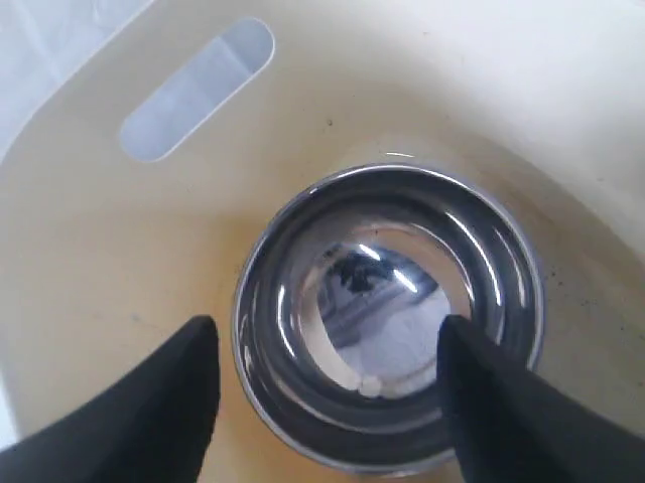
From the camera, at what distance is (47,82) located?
308mm

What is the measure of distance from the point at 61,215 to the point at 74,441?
0.12 meters

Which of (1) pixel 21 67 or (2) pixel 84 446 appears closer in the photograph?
(2) pixel 84 446

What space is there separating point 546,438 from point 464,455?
36 millimetres

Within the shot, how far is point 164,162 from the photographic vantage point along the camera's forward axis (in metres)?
0.21

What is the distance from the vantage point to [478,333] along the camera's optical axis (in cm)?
10.5

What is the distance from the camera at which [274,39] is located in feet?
0.68

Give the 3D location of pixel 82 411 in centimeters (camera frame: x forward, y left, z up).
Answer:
(7.8, 3.7, -3.0)

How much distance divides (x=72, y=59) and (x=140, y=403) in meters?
0.28

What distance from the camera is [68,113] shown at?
17.6 cm

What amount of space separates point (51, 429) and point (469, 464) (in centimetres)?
7.5

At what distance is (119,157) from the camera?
19.3 centimetres

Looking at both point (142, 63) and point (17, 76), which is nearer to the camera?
point (142, 63)

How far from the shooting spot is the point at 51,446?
0.07 metres

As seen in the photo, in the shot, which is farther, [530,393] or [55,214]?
[55,214]

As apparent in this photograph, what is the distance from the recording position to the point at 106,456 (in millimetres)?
64

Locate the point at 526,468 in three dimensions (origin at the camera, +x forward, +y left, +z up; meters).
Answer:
(0.072, -0.030, -0.036)
